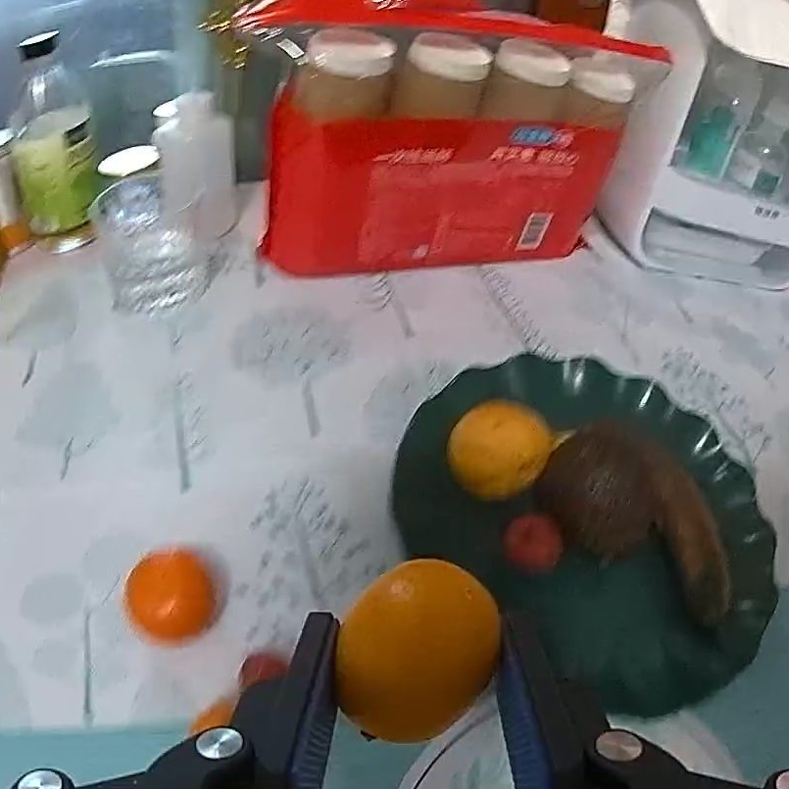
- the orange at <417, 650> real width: 36 mm
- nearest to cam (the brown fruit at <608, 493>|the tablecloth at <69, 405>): the brown fruit
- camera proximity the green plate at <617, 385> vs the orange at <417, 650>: the orange
